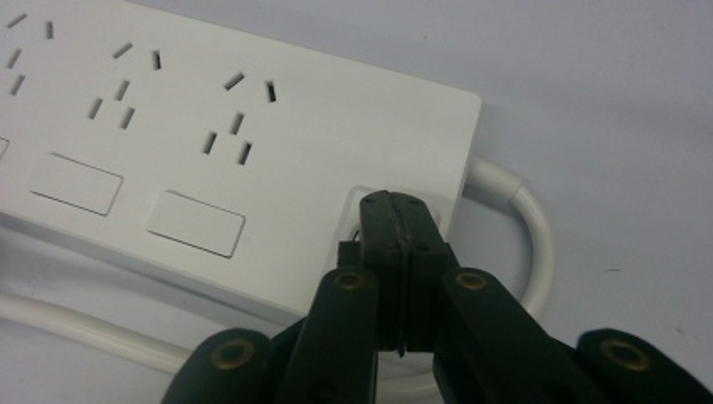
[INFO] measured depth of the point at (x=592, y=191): 13cm
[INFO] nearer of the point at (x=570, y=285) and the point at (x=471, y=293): The point at (x=471, y=293)
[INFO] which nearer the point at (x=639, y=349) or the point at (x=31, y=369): The point at (x=639, y=349)
